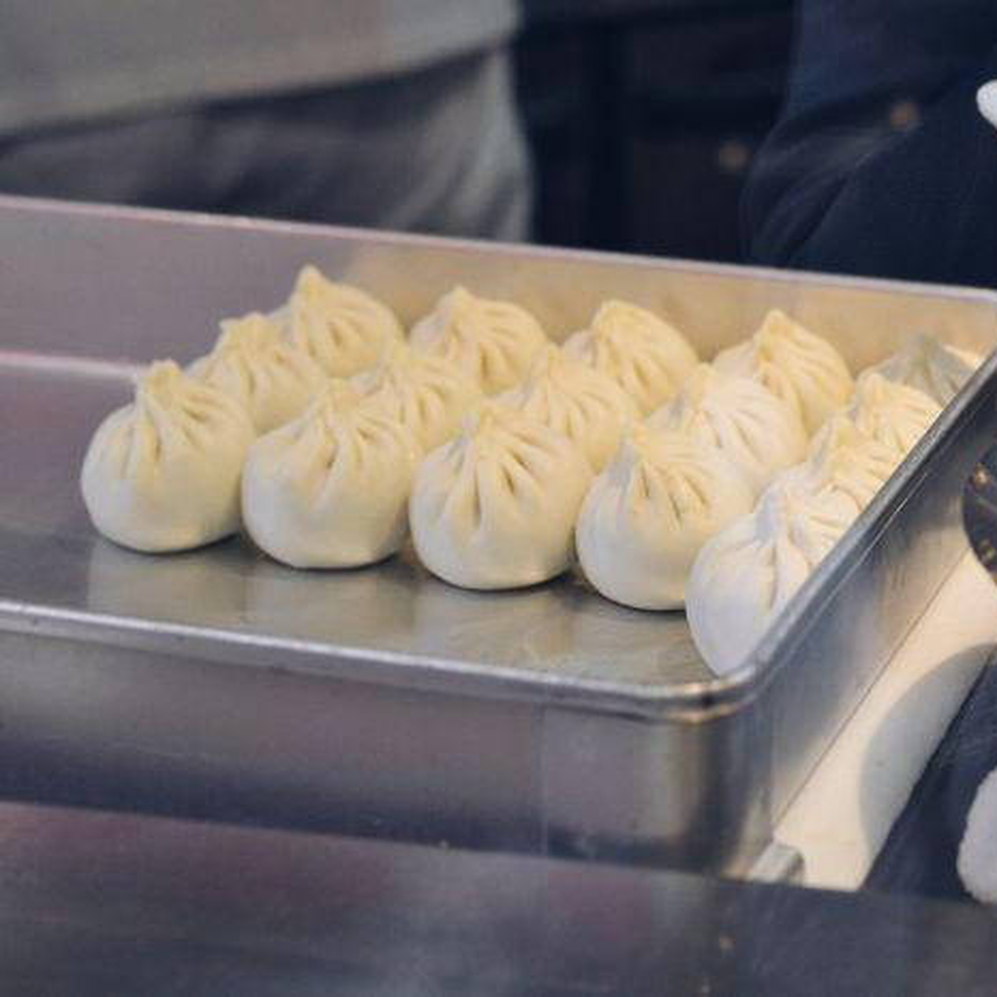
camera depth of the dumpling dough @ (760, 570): 86.6 cm
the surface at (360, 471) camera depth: 95.3 cm
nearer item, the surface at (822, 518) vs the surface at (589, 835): the surface at (589, 835)
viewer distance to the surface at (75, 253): 111.3 cm
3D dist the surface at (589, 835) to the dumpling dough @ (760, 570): 14.4 cm
